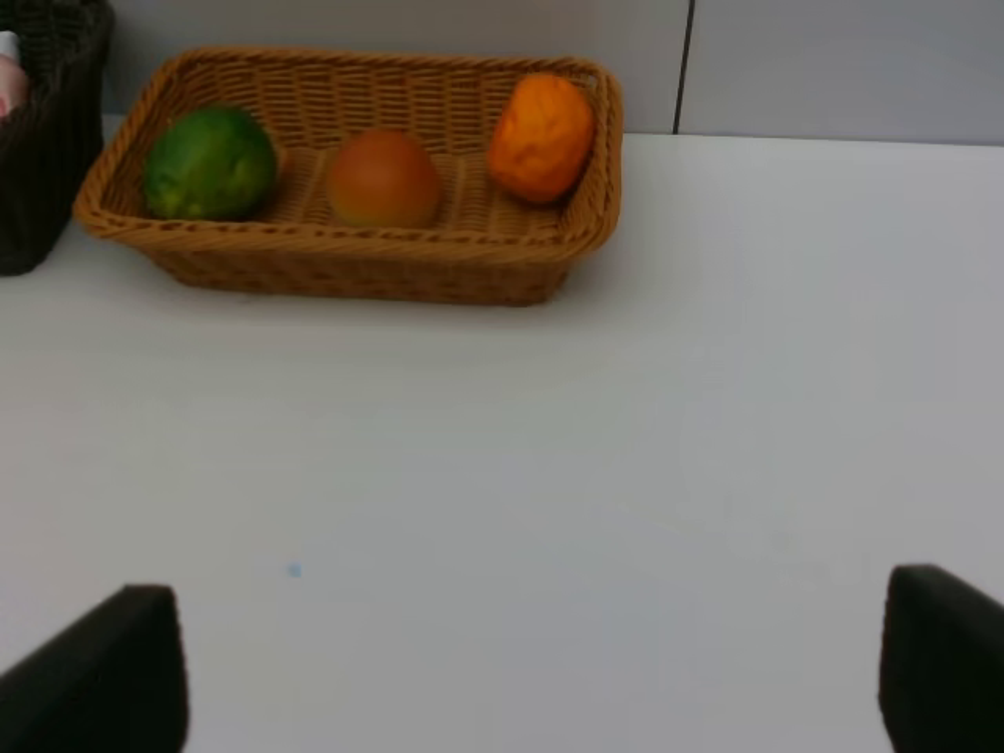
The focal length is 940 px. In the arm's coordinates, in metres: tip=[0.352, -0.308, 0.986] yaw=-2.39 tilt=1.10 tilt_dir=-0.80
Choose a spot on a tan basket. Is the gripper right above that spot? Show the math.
Tan basket: pixel (496, 250)
Going straight down, the gripper lands: below the picture
Error right in the picture ~ -0.014 m
Error up in the picture ~ 0.319 m
Picture right, in the arm's axes = (cos(yaw), sin(yaw)) = (cos(-2.39), sin(-2.39)) = (-0.731, -0.683)
Picture up, in the arm's axes = (-sin(yaw), cos(yaw)) = (0.683, -0.731)
Move = error right * picture right + error up * picture up = -0.014 * (-0.731, -0.683) + 0.319 * (0.683, -0.731) = (0.228, -0.224) m
Target = tip + move = (0.352, -0.308) + (0.228, -0.224) = (0.580, -0.532) m
Length of the move = sqrt(0.228**2 + (-0.224)**2) = 0.320 m
Lined up (within 0.02 m)? 0.320 >= 0.02, so no
